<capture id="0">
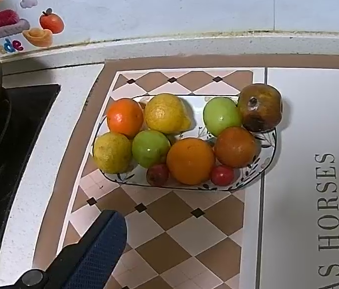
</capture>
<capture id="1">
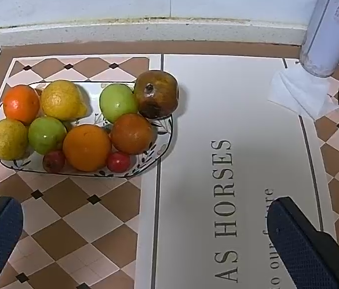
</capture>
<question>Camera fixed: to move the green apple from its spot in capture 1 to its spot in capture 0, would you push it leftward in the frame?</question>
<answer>no</answer>
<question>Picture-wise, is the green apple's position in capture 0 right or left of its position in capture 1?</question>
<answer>right</answer>
